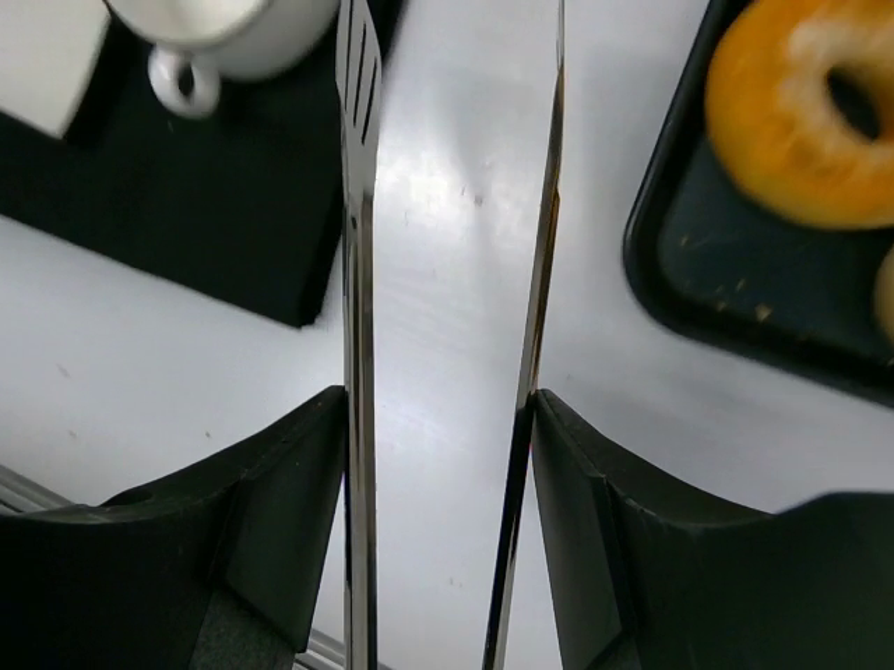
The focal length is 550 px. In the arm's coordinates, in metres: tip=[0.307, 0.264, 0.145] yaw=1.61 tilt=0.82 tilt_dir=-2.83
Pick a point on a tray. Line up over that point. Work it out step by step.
Tray: at (774, 292)
Spot straight below the gripper: (518, 348)
Error right in the picture: about 0.111 m
Error up in the picture: about 0.028 m
Picture right, in the arm's axes = (cos(yaw), sin(yaw)) = (cos(1.61), sin(1.61)) = (-0.039, 0.999)
Picture up, in the arm's axes = (-sin(yaw), cos(yaw)) = (-0.999, -0.039)
Move = error right * picture right + error up * picture up = 0.111 * (-0.039, 0.999) + 0.028 * (-0.999, -0.039) = (-0.032, 0.110) m
Goal = tip + move = (0.307, 0.264) + (-0.032, 0.110) = (0.275, 0.374) m
Length of the move = sqrt((-0.032)^2 + 0.110^2) = 0.115 m
Lined up before the move (within 0.02 m)? 0.115 >= 0.02, so no
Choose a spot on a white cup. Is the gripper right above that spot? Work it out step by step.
White cup: at (240, 41)
Spot straight below the gripper: (518, 348)
Error right in the picture: about -0.105 m
Error up in the picture: about 0.131 m
Picture right, in the arm's axes = (cos(yaw), sin(yaw)) = (cos(1.61), sin(1.61)) = (-0.039, 0.999)
Picture up, in the arm's axes = (-sin(yaw), cos(yaw)) = (-0.999, -0.039)
Move = error right * picture right + error up * picture up = -0.105 * (-0.039, 0.999) + 0.131 * (-0.999, -0.039) = (-0.127, -0.110) m
Goal = tip + move = (0.307, 0.264) + (-0.127, -0.110) = (0.180, 0.154) m
Length of the move = sqrt((-0.127)^2 + (-0.110)^2) = 0.168 m
Lined up (within 0.02 m)? 0.168 >= 0.02, so no
